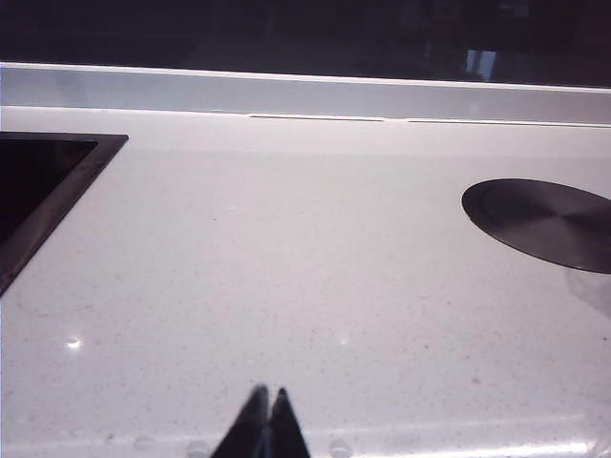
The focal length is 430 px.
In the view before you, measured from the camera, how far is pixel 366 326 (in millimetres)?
254

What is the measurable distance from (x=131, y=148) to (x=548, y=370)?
0.439 metres

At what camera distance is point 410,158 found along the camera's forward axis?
49.7 centimetres

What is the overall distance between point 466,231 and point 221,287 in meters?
0.205

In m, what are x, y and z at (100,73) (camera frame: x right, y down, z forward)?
(-0.284, -0.209, 0.582)

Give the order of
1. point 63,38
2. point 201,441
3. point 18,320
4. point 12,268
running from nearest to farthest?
point 201,441
point 18,320
point 12,268
point 63,38

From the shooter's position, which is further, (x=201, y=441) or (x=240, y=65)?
(x=240, y=65)

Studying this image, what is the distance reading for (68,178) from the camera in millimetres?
399

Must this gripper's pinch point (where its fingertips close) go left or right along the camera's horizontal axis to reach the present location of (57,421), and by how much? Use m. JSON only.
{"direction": "left", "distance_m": 0.103}

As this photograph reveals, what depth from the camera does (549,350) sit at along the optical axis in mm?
247

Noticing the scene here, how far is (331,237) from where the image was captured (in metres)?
0.338

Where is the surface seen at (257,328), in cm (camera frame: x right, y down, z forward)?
(-3.2, 5.6, 24.7)

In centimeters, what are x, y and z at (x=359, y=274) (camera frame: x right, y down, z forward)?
(3.2, 3.1, 29.9)

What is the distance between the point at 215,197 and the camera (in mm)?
386

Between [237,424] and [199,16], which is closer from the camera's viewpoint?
[237,424]

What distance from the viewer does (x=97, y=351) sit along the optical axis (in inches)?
8.92

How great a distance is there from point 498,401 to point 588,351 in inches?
2.95

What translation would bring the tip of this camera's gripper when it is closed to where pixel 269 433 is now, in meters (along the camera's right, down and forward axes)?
(-0.010, 0.051, 0.096)

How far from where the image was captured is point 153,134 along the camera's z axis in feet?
1.698

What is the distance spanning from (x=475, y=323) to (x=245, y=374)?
0.140 meters

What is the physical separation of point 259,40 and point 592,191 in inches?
17.79

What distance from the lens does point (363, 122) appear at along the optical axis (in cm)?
61.1

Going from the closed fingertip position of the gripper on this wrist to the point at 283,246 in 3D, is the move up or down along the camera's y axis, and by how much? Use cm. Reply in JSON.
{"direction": "up", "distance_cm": 2.6}

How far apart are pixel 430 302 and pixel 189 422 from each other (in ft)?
0.518

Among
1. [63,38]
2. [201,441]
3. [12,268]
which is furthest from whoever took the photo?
[63,38]

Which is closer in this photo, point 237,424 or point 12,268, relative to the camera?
point 237,424

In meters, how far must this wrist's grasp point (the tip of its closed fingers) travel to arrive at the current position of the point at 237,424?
0.111
